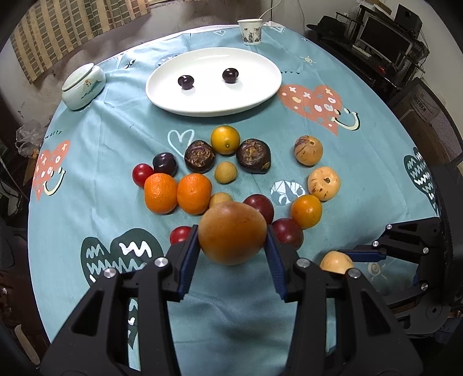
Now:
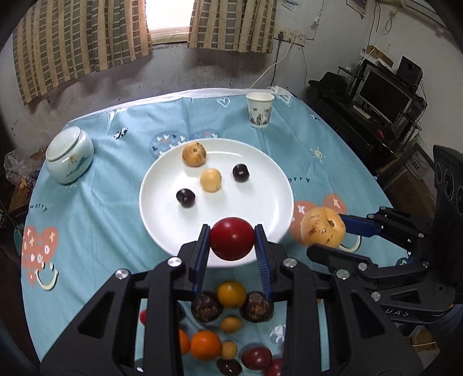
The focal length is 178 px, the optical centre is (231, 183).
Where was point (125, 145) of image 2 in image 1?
[134, 69]
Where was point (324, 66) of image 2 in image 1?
[321, 12]
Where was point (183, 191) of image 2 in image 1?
[183, 76]
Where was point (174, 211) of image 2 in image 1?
[175, 93]
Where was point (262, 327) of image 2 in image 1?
[260, 182]
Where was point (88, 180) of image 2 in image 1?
[101, 98]
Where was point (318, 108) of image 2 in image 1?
hidden
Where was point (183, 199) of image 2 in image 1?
[184, 81]
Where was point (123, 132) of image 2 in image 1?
[132, 62]
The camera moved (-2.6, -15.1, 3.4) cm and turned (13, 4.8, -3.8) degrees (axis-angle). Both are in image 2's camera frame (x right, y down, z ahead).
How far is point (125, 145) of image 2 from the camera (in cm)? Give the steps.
Match in image 1: (134, 69)
Lens distortion: too large to triangulate
Depth ≈ 36.1 cm
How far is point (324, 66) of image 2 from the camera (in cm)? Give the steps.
Match in image 1: (321, 12)
Lens distortion: too large to triangulate
Depth ≈ 100.3 cm
